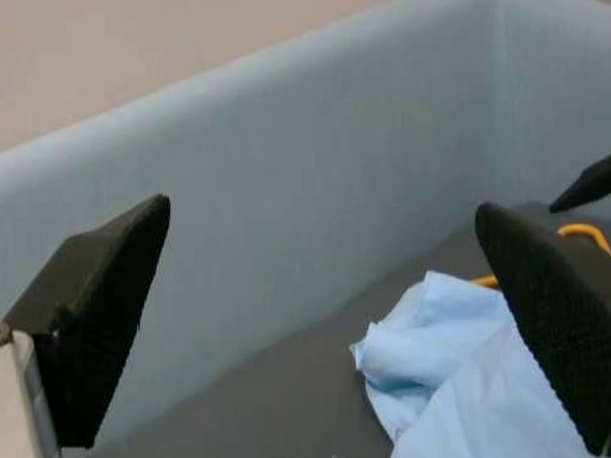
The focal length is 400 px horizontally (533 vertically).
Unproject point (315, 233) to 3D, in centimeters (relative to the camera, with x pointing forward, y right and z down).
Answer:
(70.7, 1.6, 0.7)

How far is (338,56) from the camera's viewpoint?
661 mm

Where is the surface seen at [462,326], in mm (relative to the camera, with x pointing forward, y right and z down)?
(510, 195, 91)

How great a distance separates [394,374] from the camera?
48.8 cm

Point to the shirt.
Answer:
(453, 373)

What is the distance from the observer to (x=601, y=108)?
665 millimetres

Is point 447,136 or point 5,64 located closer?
point 5,64

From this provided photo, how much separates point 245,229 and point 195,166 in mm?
110

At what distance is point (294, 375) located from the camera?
0.603m

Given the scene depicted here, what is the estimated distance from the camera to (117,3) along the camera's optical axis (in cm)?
58.6

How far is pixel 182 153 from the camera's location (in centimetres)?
60.9

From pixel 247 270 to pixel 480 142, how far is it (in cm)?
50.6

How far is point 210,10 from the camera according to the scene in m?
0.637

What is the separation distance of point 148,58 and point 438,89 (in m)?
0.517

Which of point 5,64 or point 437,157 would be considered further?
point 437,157

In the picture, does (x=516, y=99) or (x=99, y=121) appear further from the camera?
(x=516, y=99)

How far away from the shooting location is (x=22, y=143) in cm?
59.0

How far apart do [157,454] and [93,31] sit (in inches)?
18.69
